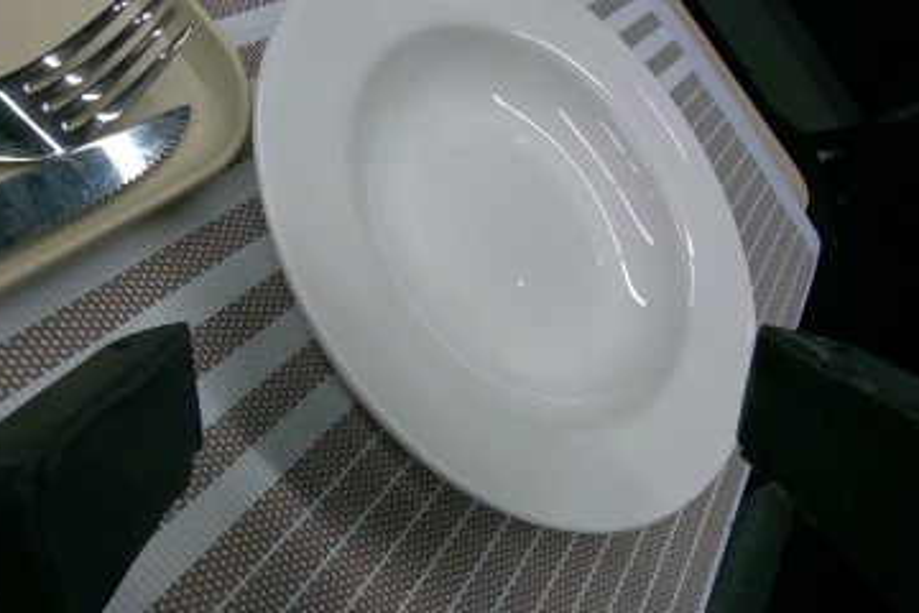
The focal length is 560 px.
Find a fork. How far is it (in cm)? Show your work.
Position in the image: (29, 116)
Endpoints: (11, 71), (61, 151)
Size in the image = sqrt((61 - 11)^2 + (151 - 71)^2) = 94 px
Physical size: about 2.4 cm
Depth = focal length * physical size / size in the image = 560 * 2.4 / 94 = 14.3 cm
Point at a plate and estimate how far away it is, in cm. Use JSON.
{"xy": [506, 236], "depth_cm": 21.0}
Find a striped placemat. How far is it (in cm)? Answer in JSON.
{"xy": [315, 524], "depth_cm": 14.8}
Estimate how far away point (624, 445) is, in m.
0.17
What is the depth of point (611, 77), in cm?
23.8
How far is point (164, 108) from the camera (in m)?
0.16
